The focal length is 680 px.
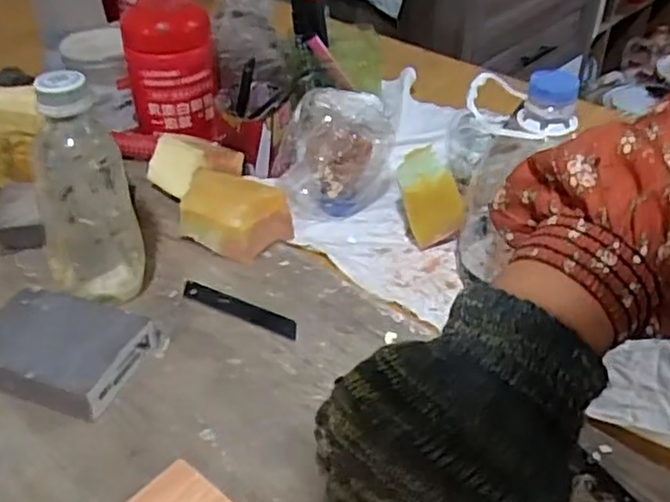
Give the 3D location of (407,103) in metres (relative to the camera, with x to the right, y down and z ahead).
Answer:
(0.081, -0.164, 0.747)

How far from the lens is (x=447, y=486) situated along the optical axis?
0.690 ft

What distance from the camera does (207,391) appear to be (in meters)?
0.434

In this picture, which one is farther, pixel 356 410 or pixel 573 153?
pixel 573 153

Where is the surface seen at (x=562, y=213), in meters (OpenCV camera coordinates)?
(0.094, -0.016, 0.277)

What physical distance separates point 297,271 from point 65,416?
18.9 centimetres

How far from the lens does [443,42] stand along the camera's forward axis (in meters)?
1.403

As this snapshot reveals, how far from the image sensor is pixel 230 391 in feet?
1.423

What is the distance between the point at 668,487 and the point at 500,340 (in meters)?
0.215

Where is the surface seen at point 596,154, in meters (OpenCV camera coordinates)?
(0.107, -0.039, 0.273)

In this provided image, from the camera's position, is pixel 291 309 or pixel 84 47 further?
pixel 84 47

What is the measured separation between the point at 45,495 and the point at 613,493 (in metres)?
0.311

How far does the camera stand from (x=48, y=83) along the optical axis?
39.7 centimetres

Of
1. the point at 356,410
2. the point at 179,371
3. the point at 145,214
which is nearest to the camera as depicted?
the point at 356,410

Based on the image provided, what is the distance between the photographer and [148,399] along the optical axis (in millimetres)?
430

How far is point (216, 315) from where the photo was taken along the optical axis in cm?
48.7

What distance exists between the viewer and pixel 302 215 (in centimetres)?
58.5

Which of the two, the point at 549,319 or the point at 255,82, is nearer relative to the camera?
the point at 549,319

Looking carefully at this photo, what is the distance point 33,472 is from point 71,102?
0.211m

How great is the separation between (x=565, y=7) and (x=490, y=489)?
1.591 m

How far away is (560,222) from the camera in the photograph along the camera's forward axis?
275mm

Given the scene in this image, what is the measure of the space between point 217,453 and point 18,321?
0.159 meters

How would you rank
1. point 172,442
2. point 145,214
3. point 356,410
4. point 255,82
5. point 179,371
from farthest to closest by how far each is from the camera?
point 255,82, point 145,214, point 179,371, point 172,442, point 356,410
